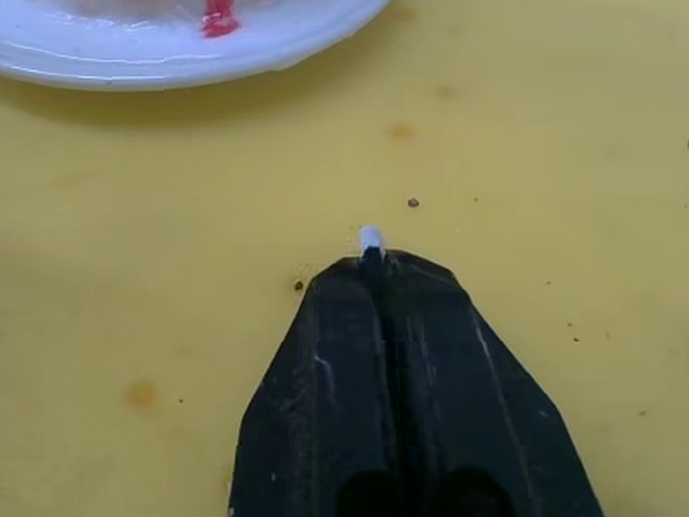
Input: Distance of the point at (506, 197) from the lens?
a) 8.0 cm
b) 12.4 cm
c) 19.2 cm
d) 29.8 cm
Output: b
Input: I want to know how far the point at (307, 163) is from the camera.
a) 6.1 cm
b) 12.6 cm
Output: b
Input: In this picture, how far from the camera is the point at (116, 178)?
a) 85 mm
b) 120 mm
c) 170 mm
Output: b
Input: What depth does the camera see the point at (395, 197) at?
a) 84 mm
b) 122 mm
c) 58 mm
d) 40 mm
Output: b
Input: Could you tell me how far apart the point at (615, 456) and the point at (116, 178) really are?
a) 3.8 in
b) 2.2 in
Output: a
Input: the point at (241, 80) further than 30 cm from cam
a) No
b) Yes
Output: a
